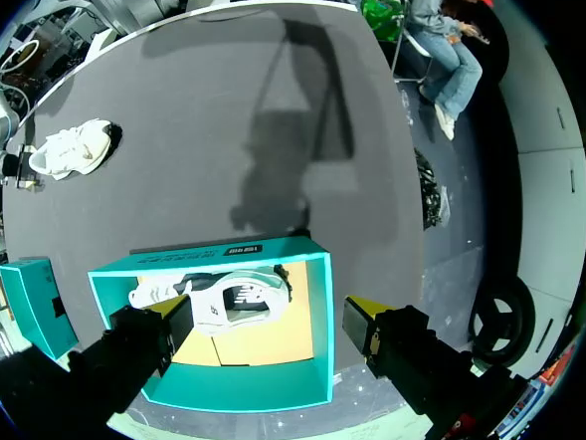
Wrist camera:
Q1. What's the camera's distance to pixel (174, 261)? Reply in plain English.
A1. It's 26.9 centimetres away.

Q2. Quick one: depth of pixel (190, 360)? Reply in plain English.
A2. About 36.6 centimetres from the camera.

Q3. Report the point-to-point distance between pixel (205, 326) and pixel (417, 133). Reply in plain English.
A3. Best guess: 163.4 centimetres.

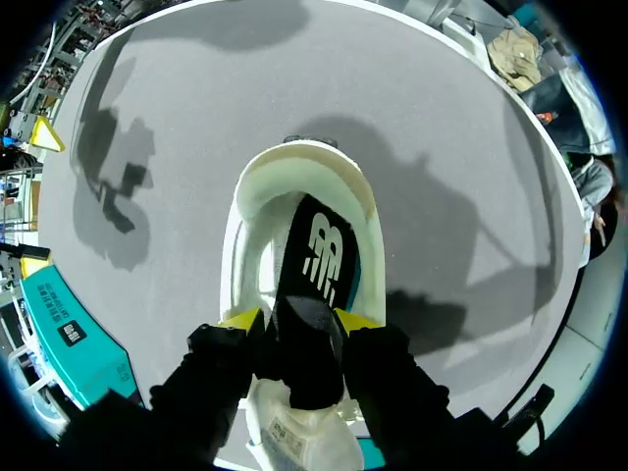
Q4. What's the camera's distance to pixel (196, 201)? Reply in plain English.
A4. It's 17.7 centimetres away.

Q5. Quick one: depth of pixel (431, 317)? Reply in plain English.
A5. About 18.4 centimetres from the camera.

Q6. Report the point-to-point distance between pixel (431, 317) and pixel (196, 201). Reply in plain English.
A6. Best guess: 26.9 centimetres.

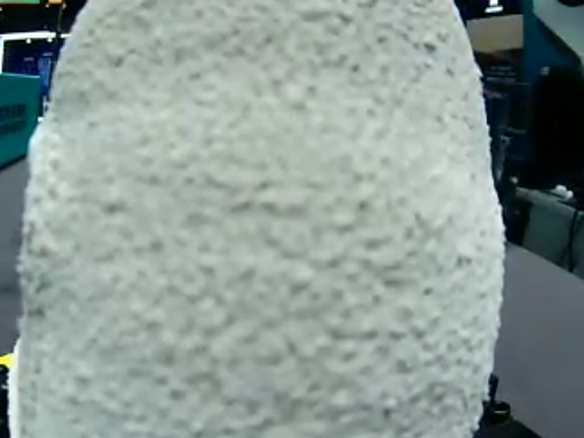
Q7. What's the camera's distance to pixel (29, 38)? Reply in plain English.
A7. It's 359.2 centimetres away.

Q8. Quick one: depth of pixel (285, 220)? Reply in plain English.
A8. About 4.9 centimetres from the camera.

Q9. Report the point-to-point distance between pixel (525, 325) and pixel (0, 17). Reply in plain English.
A9. Best guess: 565.6 centimetres.

